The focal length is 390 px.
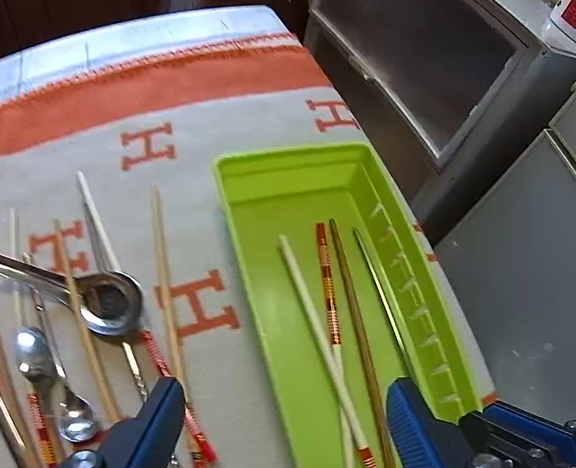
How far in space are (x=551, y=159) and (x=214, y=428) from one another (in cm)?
56.1

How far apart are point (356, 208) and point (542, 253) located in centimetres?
41.9

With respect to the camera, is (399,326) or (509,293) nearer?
(399,326)

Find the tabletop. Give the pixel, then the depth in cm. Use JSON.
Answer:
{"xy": [219, 66], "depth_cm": 37.9}

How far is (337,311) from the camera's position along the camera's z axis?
0.261 m

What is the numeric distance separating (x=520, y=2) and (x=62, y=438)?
78.8cm

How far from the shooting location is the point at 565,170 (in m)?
0.459

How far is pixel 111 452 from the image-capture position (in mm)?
73

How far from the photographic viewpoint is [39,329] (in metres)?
0.220

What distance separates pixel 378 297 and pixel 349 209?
0.075 m

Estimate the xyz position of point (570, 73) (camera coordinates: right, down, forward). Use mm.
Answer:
(419, -258, 438)

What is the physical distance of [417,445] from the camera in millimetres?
84

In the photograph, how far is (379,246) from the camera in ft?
0.933

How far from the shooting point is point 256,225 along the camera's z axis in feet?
0.934

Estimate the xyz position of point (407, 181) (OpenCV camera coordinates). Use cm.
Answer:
(25.6, -11.7, 81.1)

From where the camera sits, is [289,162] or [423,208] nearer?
[289,162]

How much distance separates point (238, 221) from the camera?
28.4cm

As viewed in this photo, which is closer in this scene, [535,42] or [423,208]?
[535,42]
